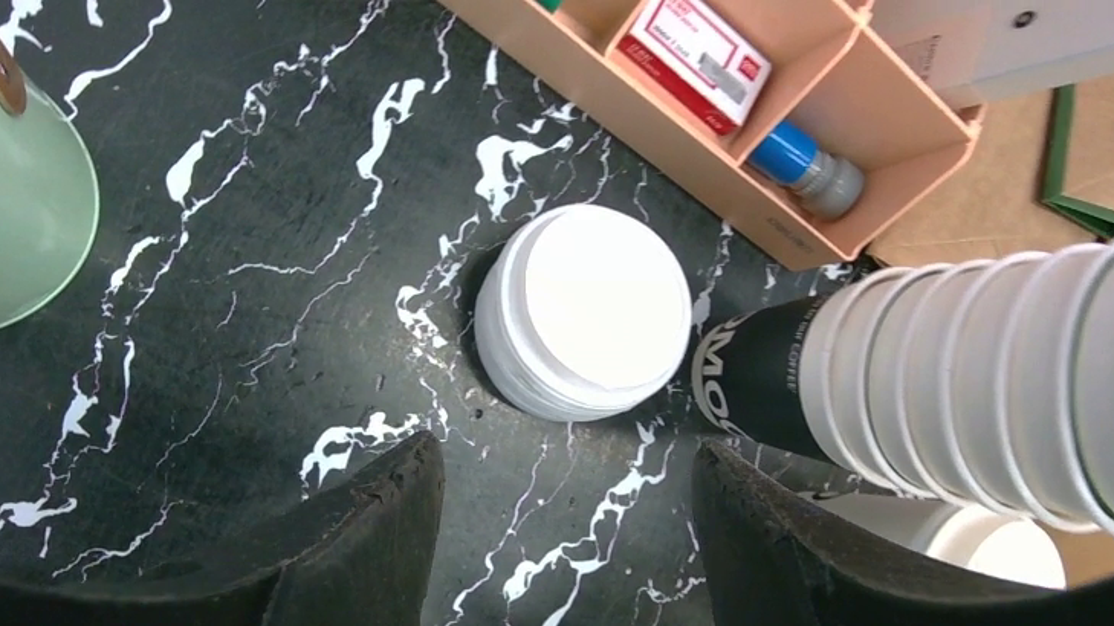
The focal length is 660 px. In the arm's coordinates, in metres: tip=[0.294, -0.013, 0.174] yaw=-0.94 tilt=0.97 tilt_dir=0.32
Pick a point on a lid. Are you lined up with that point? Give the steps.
Lid: pixel (607, 290)
Spot straight below the gripper: (423, 422)
Gap right in the image ≈ 0.064 m
Gap up in the image ≈ 0.055 m
Image right, in the arm's axes = (cos(yaw), sin(yaw)) = (cos(-0.94), sin(-0.94)) = (0.590, -0.808)
Image up, in the arm's axes = (-sin(yaw), cos(yaw)) = (0.808, 0.590)
Move = gap right * image right + gap up * image up = 0.064 * (0.590, -0.808) + 0.055 * (0.808, 0.590) = (0.082, -0.019) m
Target = tip + move = (0.294, -0.013) + (0.082, -0.019) = (0.376, -0.032) m
Length of the move = sqrt(0.082^2 + (-0.019)^2) = 0.084 m
Lined up (within 0.02 m)? 0.084 >= 0.02, so no
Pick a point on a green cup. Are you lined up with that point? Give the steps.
Green cup: pixel (17, 176)
Spot straight below the gripper: (423, 422)
Gap right in the image ≈ -0.129 m
Gap up in the image ≈ 0.074 m
Image right, in the arm's axes = (cos(yaw), sin(yaw)) = (cos(-0.94), sin(-0.94)) = (0.590, -0.808)
Image up, in the arm's axes = (-sin(yaw), cos(yaw)) = (0.808, 0.590)
Move = gap right * image right + gap up * image up = -0.129 * (0.590, -0.808) + 0.074 * (0.808, 0.590) = (-0.016, 0.148) m
Target = tip + move = (0.294, -0.013) + (-0.016, 0.148) = (0.278, 0.135) m
Length of the move = sqrt((-0.016)^2 + 0.148^2) = 0.149 m
Lined up (within 0.02 m)? 0.149 >= 0.02, so no
